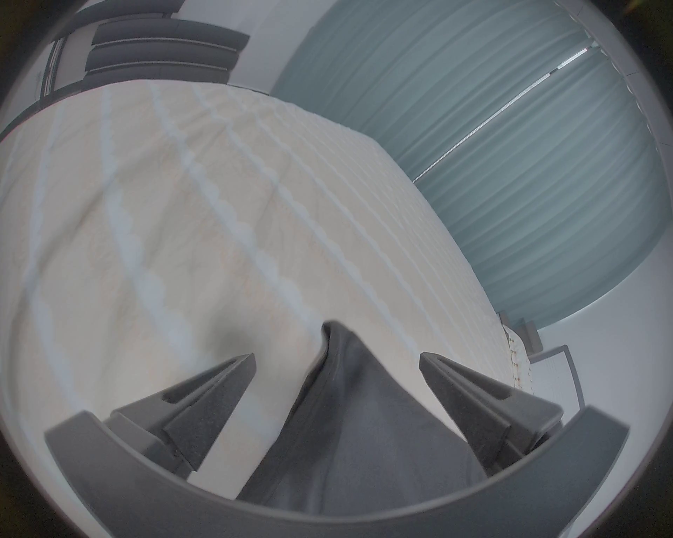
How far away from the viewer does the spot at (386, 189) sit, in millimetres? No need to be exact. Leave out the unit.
451

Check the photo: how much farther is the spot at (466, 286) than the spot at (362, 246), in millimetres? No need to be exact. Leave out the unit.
329

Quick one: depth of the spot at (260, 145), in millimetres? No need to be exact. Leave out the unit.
202

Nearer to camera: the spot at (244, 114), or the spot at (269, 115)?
spot at (244, 114)

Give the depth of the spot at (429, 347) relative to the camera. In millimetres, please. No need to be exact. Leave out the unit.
226

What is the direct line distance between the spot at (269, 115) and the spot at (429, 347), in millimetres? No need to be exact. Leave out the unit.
480

